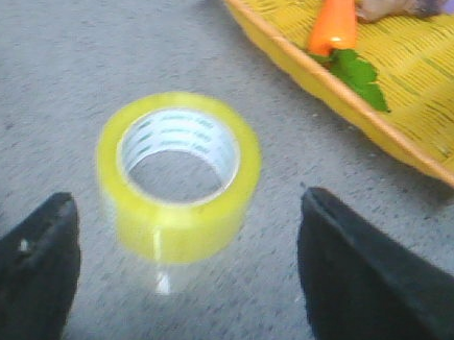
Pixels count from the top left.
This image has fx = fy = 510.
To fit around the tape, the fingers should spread four inches.
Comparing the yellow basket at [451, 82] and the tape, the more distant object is the yellow basket.
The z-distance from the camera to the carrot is eighteen inches.
